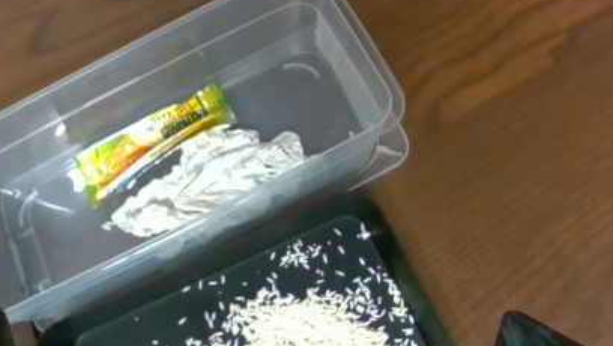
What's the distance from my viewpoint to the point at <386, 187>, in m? The depth is 0.382 metres.
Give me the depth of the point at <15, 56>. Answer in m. The depth is 0.436 metres.
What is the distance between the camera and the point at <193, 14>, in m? Approximately 0.321 metres.
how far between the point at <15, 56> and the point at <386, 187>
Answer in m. About 0.364 metres.
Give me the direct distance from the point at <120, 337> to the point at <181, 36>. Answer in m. They're about 0.230 metres apart.
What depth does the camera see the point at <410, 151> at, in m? 0.389 metres or so.
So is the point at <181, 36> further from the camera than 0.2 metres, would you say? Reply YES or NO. YES
